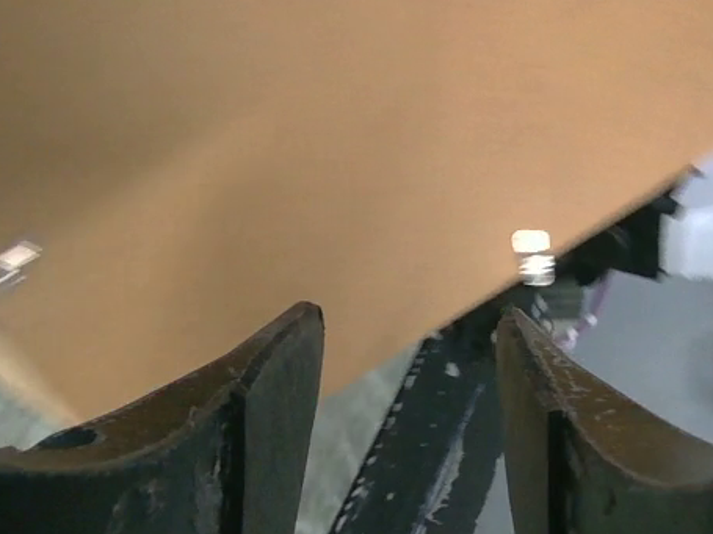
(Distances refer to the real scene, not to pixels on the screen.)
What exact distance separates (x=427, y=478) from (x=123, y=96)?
353 mm

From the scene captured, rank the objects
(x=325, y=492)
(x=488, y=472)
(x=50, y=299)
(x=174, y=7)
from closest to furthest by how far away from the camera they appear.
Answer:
(x=174, y=7), (x=50, y=299), (x=325, y=492), (x=488, y=472)

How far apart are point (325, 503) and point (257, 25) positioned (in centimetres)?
30.9

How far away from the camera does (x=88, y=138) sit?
22.8 cm

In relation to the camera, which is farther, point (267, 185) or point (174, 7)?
point (267, 185)

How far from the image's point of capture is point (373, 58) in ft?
0.790

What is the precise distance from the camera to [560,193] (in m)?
0.271

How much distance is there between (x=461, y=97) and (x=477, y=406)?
0.322 m

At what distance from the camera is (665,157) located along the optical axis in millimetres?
273

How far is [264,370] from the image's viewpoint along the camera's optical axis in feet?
0.340

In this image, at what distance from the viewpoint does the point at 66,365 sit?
25.0 cm

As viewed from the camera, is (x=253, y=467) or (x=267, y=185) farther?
(x=267, y=185)

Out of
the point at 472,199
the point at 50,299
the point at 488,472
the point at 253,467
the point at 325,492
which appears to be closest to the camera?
the point at 253,467

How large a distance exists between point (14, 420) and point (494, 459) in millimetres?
336

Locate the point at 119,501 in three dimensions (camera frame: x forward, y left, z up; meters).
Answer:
(0.058, 0.019, -0.019)

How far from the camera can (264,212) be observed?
25.1 centimetres

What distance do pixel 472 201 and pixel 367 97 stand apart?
0.059m

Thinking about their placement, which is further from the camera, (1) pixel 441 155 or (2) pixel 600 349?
(2) pixel 600 349

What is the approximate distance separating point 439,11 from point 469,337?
0.324 metres

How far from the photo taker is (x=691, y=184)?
0.436 metres

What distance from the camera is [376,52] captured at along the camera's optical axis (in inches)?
9.46

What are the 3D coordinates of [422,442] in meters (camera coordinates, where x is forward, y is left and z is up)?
(0.484, -0.048, -0.124)

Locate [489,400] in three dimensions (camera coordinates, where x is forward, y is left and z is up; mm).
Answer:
(527, -105, -104)
